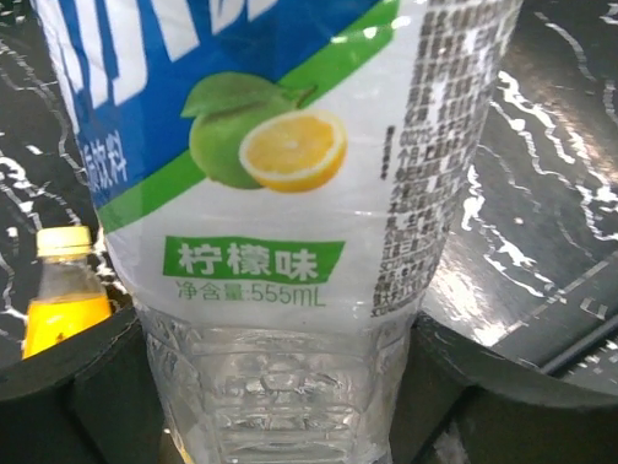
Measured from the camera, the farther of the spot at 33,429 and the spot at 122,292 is the spot at 122,292.
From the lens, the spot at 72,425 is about 3 inches away.
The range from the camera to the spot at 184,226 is 3 inches.
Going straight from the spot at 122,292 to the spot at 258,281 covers 11 inches.
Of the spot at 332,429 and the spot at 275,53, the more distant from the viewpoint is the spot at 332,429.
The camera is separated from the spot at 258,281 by 3 inches.
